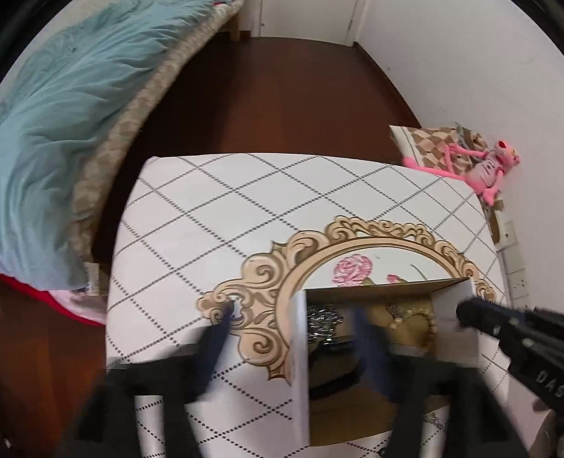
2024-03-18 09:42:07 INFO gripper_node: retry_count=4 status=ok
- dist the surface at (378,343) to the surface at (183,121)? Round it.
- 115 cm
- does the open cardboard box at (300,350) exceed 20 cm in distance from the camera
(yes/no)
- No
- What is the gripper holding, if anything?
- It doesn't seem to hold anything.
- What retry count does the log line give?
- The log line gives a retry count of 4.
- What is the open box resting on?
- The open box is on a white table with a diamond line pattern and a gold scroll design.
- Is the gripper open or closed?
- It is open.
- Need to know the nearer one: the pink plush toy at (477,166) or the table at (222,200).
- The table
